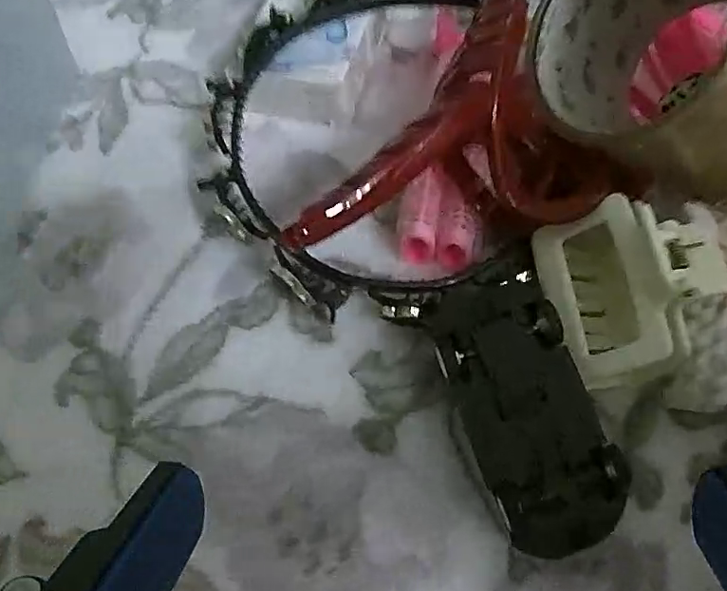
deeper object, pixel (246,567) vs pixel (129,380): Pixel (129,380)
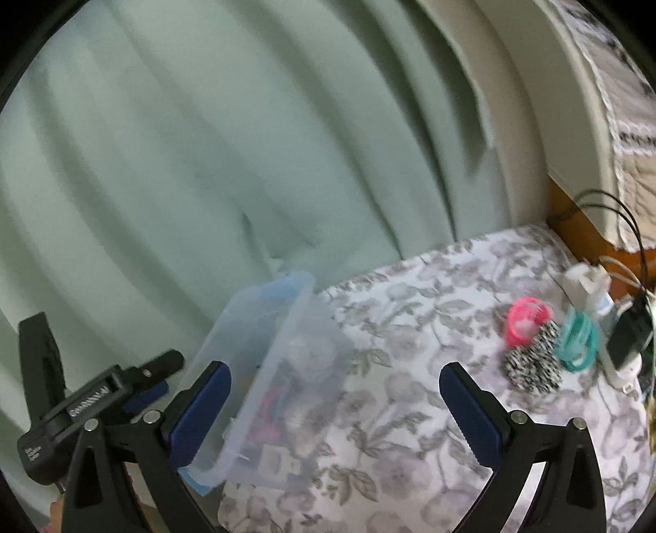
deeper object, pixel (212,253) vs pixel (351,124): Pixel (212,253)
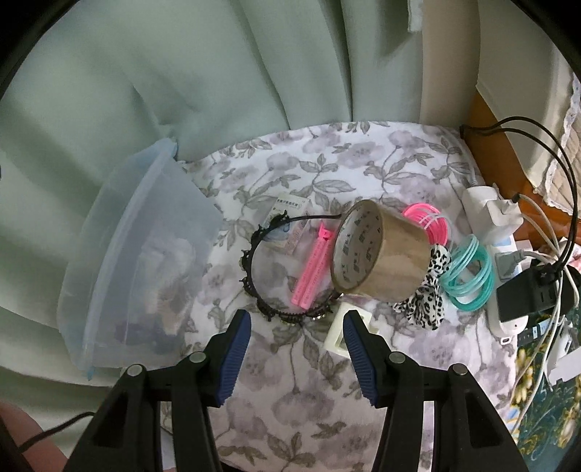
deeper object, pixel (432,120) vs pixel (450,343): Pixel (432,120)
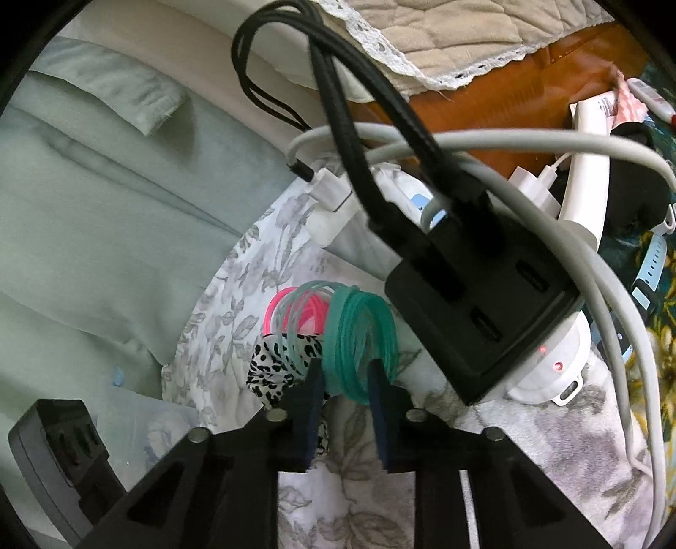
deeper object, pixel (537,161) vs pixel (269,415): Pixel (537,161)
